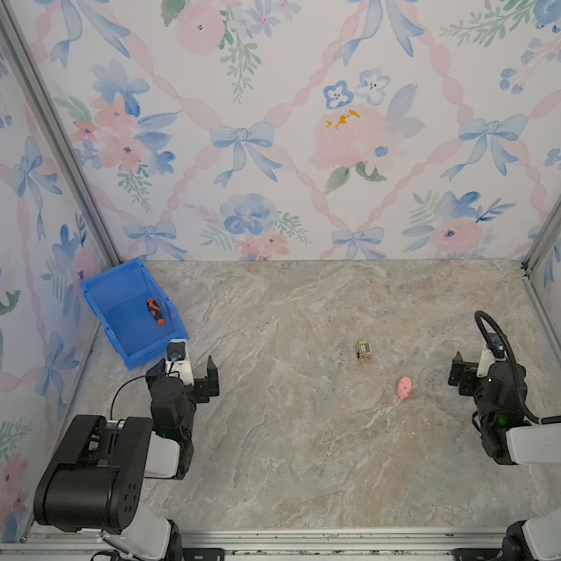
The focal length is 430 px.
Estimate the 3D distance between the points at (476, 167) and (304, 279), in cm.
50.8
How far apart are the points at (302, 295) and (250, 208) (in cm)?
26.5
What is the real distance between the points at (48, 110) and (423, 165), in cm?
82.4
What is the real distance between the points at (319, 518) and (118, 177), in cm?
88.7
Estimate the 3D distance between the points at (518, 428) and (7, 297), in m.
0.909
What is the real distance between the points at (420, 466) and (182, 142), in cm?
87.1
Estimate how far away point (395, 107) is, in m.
0.924
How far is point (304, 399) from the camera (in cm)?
96.7
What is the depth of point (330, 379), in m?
0.999
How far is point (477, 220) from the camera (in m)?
1.153
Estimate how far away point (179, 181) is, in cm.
106.2
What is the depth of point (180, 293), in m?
1.161
